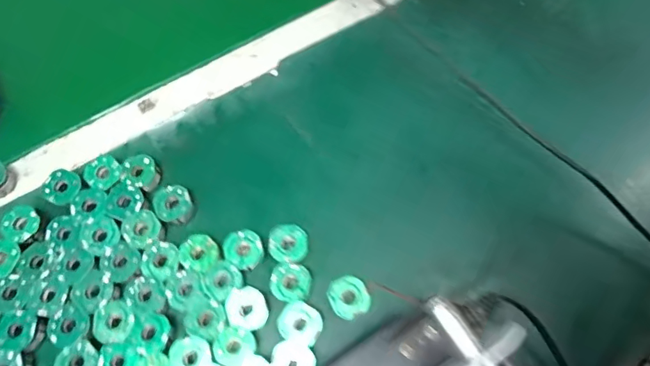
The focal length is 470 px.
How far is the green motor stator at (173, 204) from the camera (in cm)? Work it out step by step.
Endpoints: (152, 205), (194, 205)
Physical span ~ 3.7 cm
Span in pixels = 194 - 152 = 42 px
Depth = focal length * physical span / span in pixels = 470 * 3.7 / 42 = 41.4 cm
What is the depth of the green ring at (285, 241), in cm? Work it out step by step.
Endpoints: (267, 243), (308, 243)
Physical span ~ 3.5 cm
Span in pixels = 308 - 267 = 41 px
Depth = focal length * physical span / span in pixels = 470 * 3.5 / 41 = 40.1 cm
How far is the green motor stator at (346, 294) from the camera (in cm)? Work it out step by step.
Endpoints: (338, 278), (357, 316)
Physical span ~ 3.5 cm
Span in pixels = sqrt((357 - 338)**2 + (316 - 278)**2) = 42 px
Depth = focal length * physical span / span in pixels = 470 * 3.5 / 42 = 39.2 cm
